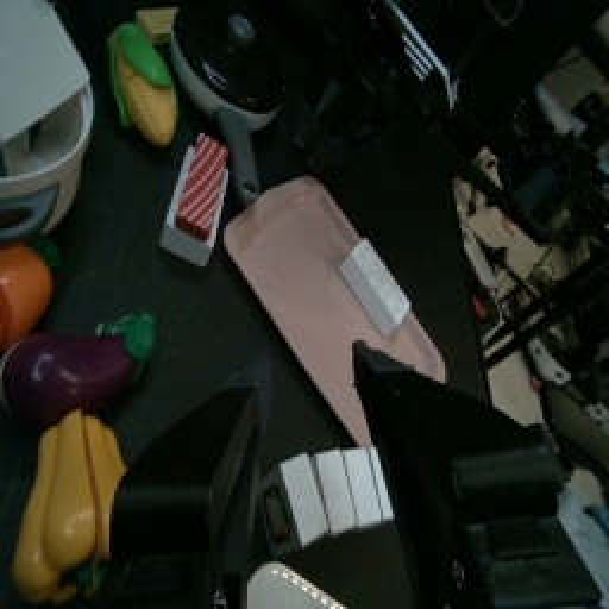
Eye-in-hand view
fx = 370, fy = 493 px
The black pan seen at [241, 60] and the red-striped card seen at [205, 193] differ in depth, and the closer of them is the red-striped card.
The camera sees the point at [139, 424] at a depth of 22.5 centimeters.
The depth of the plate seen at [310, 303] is 33.5 centimeters.
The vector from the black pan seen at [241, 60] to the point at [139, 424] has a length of 27.8 centimeters.
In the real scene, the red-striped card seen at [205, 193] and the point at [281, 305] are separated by 9.1 centimeters, point to point.
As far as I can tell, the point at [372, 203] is 45.7 centimeters from the camera.
